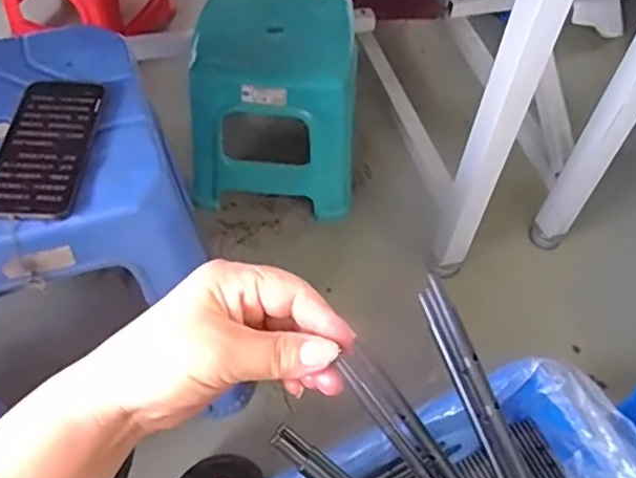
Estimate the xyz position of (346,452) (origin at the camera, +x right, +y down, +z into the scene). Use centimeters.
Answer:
(3.4, 25.1, 73.6)

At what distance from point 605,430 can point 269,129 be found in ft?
2.42

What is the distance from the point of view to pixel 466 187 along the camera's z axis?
0.85 metres

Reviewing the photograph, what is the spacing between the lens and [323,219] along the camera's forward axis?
3.502 feet

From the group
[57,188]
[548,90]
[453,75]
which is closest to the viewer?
[57,188]

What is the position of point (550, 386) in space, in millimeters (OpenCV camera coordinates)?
(300, 190, 802)

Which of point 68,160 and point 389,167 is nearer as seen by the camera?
point 68,160

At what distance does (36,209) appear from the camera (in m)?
0.54

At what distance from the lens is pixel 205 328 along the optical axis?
0.31m

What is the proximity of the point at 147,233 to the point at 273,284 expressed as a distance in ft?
1.02

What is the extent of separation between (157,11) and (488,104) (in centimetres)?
84.0

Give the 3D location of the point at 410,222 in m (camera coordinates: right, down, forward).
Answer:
(0.163, -0.028, 1.095)

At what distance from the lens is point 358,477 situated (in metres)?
0.74

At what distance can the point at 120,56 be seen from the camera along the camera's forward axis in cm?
66.8

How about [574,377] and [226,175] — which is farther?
[226,175]

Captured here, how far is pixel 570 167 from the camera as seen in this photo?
0.95 meters

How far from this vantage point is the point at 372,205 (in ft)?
3.76

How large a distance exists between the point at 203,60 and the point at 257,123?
0.27 metres

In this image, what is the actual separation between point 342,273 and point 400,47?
0.62 metres

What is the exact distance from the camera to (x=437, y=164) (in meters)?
1.08

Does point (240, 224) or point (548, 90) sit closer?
point (548, 90)

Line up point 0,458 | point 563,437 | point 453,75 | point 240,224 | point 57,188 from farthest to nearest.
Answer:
point 453,75 > point 240,224 > point 563,437 > point 57,188 > point 0,458

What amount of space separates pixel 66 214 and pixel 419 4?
0.94 meters
